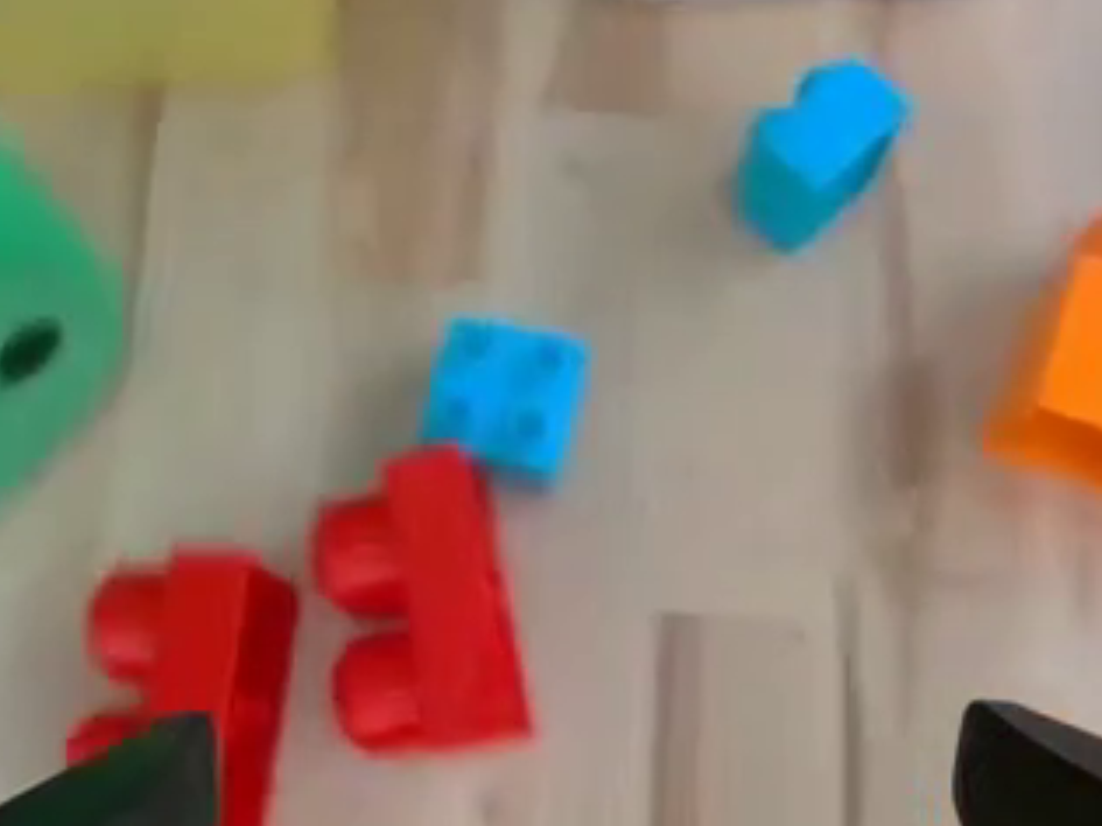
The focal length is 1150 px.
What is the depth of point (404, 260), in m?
0.284
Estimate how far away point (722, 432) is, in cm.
27.3
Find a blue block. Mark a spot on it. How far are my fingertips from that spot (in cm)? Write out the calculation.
Where the fingertips would meet: pixel (617, 772), depth ~ 10.9 cm
Blue block: pixel (509, 397), depth ~ 25.5 cm
Forward = object depth - fingertip depth = 25.5 - 10.9 = 14.6 cm
Right of the fingertips ~ -1.0 cm
Down from the fingertips ~ -5.9 cm
Distance = sqrt(forward**2 + right**2 + down**2) = sqrt(14.6**2 + (-1.0)**2 + (-5.9)**2) = 15.8 cm
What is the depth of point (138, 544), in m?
0.271
